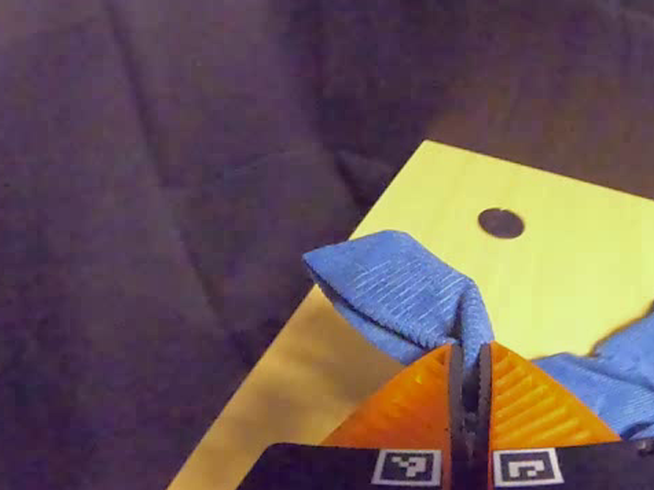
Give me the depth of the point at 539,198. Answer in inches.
18.6 inches

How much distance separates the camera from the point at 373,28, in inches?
15.7 inches

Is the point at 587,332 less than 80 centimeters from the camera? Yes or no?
yes

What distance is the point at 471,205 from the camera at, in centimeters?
48.0 centimeters

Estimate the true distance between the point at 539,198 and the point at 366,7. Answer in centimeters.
31.9 centimeters

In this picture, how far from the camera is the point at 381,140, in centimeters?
52.2 centimeters

